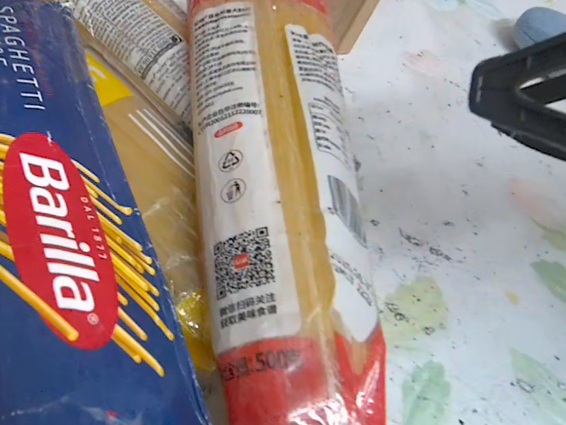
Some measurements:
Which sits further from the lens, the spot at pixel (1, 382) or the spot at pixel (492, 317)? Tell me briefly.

The spot at pixel (492, 317), by depth.

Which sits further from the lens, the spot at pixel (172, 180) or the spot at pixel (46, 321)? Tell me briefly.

The spot at pixel (172, 180), by depth.

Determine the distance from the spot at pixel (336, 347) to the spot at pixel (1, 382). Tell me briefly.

Around 10.3 cm.

